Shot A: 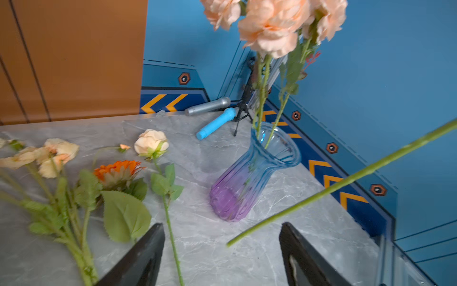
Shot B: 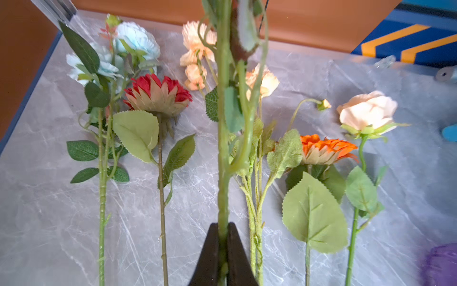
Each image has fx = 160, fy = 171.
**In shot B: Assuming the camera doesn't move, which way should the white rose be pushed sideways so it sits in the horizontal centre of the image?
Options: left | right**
left

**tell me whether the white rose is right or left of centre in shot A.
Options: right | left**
left

